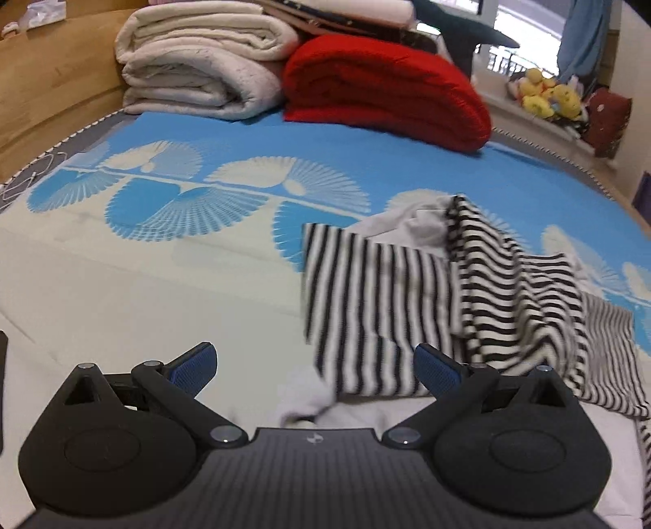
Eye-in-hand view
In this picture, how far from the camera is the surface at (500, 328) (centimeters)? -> The camera is 23.8 centimeters from the surface at (500, 328).
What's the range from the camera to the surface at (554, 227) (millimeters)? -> It's about 513 millimeters away.
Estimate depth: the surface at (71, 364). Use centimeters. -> Around 22.3 centimeters.
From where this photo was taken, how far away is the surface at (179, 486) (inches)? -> The surface at (179, 486) sits about 1.6 inches away.
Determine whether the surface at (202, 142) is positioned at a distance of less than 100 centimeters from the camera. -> yep
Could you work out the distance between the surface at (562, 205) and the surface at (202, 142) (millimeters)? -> Roughly 930 millimeters in a straight line.
